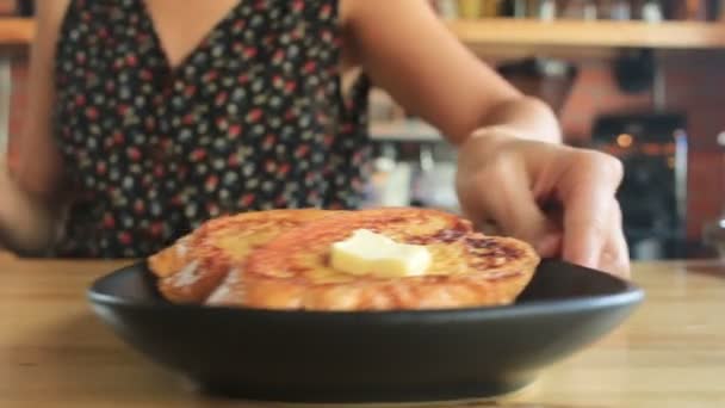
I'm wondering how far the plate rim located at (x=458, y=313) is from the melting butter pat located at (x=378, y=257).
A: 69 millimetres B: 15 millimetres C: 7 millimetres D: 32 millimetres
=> A
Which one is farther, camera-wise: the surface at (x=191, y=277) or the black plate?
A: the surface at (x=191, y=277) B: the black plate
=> A
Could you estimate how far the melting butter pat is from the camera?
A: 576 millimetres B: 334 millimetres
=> A
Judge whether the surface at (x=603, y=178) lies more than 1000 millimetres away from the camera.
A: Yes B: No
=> B
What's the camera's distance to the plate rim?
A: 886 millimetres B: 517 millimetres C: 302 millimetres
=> B
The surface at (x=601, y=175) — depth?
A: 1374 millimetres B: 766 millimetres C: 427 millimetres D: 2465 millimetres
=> B
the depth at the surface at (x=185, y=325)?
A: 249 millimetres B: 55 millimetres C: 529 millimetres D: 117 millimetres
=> C
